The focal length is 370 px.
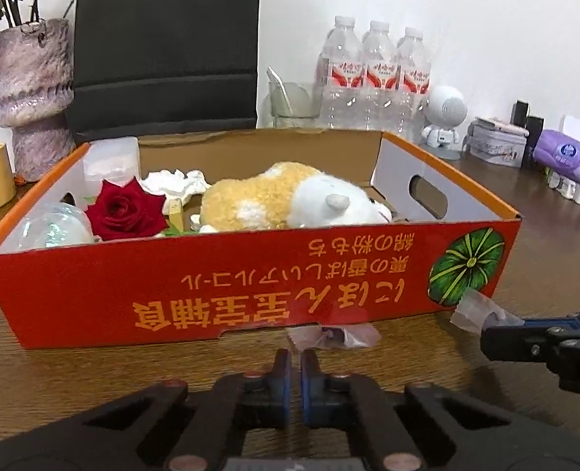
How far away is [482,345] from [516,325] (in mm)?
23

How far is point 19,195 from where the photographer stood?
41.2cm

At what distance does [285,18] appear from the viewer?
53.0 centimetres

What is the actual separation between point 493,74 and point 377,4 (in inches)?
11.51

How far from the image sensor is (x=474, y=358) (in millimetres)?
193

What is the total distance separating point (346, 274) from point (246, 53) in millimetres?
369

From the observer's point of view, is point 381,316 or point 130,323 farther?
point 381,316

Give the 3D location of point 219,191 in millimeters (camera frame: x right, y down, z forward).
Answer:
(-52, -33, 269)

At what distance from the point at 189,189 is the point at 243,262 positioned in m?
0.184

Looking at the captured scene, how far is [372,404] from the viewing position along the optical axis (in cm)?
8.0

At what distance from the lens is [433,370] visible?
186mm

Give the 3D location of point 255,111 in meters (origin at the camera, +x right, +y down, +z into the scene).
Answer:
(-0.047, -0.170, 0.479)

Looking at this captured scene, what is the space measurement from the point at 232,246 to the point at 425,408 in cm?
11.9

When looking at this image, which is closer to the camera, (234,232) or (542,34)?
(234,232)

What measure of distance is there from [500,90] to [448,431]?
31.65 inches

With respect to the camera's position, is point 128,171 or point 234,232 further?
point 128,171

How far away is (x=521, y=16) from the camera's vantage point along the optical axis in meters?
0.567

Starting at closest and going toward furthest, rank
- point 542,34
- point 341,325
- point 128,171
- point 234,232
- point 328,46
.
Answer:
point 234,232 → point 341,325 → point 128,171 → point 328,46 → point 542,34

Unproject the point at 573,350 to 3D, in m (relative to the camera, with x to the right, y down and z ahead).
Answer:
(0.121, 0.046, 0.116)

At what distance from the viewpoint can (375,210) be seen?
236 mm

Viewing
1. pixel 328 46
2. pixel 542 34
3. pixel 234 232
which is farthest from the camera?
pixel 542 34

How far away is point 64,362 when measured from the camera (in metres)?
0.176

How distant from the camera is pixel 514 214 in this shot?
0.695ft
